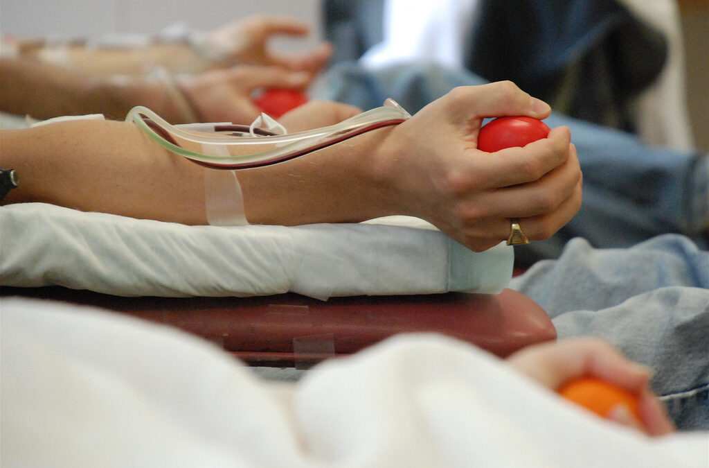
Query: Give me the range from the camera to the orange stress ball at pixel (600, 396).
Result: About 460 millimeters
